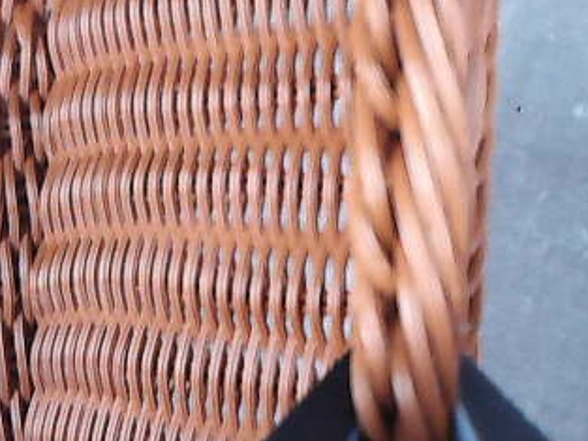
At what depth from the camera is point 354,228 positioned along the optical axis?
0.331 ft

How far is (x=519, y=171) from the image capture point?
1.633 ft

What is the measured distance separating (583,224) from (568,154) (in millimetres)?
49

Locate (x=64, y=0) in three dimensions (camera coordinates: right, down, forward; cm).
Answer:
(-6.6, -6.4, 25.8)

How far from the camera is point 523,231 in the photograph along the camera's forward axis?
1.570 ft

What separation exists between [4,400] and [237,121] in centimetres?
10.5

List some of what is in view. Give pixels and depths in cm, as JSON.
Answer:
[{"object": "brown wicker basket", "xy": [177, 128], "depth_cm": 22.3}]

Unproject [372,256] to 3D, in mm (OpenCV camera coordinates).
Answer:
(9, 4, 99)

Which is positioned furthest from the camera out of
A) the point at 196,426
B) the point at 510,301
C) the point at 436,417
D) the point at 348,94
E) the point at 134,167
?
the point at 510,301

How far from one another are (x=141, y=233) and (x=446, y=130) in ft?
0.46

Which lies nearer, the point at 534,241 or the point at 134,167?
the point at 134,167

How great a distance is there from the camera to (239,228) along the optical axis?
0.20 meters

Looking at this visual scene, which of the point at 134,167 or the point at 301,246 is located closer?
the point at 301,246

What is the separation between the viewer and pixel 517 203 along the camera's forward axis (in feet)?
1.60

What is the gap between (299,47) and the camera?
20.0 cm

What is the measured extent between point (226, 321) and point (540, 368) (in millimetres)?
285

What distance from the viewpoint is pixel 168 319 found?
0.21 meters

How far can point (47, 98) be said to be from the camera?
261 millimetres
